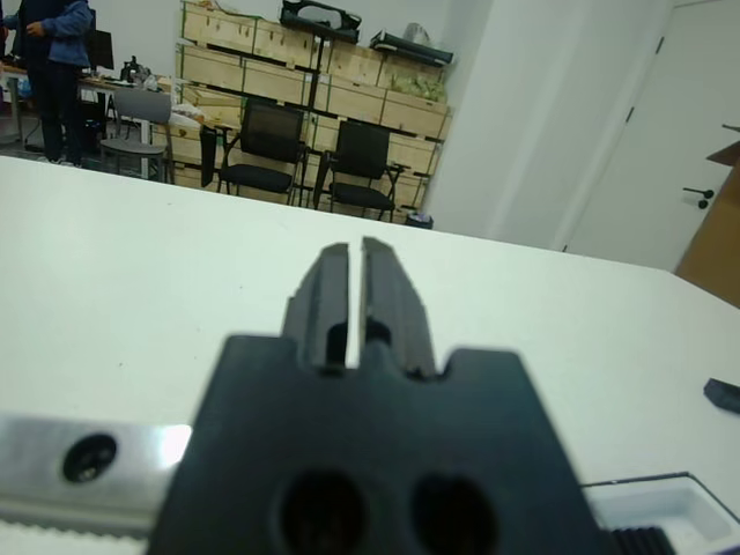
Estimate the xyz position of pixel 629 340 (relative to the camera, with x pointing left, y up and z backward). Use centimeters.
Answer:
(-32.6, -7.2, -39.9)

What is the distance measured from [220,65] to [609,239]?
10.237 ft

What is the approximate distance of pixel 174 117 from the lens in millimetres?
2434

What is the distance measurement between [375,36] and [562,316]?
10.000 feet

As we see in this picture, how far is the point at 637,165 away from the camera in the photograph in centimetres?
213.2

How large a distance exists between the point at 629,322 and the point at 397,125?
8.985ft

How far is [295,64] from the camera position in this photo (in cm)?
276.5

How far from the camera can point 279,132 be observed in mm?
2551

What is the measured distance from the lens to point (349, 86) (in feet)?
9.040

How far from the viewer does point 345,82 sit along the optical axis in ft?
9.008

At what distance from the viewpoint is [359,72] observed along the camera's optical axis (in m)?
2.852

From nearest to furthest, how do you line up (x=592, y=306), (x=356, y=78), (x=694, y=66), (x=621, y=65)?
(x=592, y=306) < (x=694, y=66) < (x=621, y=65) < (x=356, y=78)

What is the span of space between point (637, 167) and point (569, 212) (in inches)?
20.47

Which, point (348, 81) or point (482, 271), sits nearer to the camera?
point (482, 271)

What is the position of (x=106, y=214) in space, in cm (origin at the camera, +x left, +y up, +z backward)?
(29.2, 7.7, -40.2)

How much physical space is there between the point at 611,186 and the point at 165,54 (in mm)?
3566

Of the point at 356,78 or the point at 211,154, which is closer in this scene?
the point at 211,154

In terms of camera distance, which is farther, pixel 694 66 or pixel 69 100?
pixel 69 100

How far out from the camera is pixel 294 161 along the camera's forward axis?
264.1 cm

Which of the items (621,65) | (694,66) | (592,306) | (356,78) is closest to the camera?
(592,306)

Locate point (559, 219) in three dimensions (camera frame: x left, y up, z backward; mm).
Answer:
(-1602, 471, -2647)

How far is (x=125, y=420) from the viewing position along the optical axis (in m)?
0.176

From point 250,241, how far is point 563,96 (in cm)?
279.3
